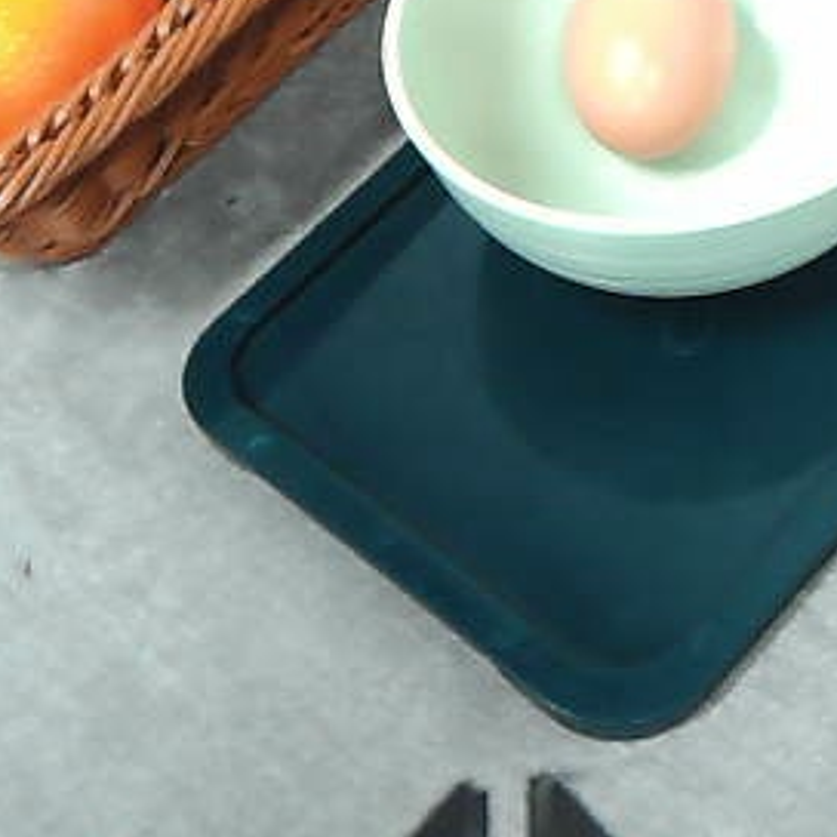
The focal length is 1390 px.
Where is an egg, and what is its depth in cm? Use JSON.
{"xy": [650, 26], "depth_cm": 34.0}
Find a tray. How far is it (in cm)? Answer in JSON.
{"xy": [610, 481], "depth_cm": 32.2}
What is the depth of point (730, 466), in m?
0.319
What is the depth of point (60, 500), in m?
0.353
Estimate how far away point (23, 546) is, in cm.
34.8
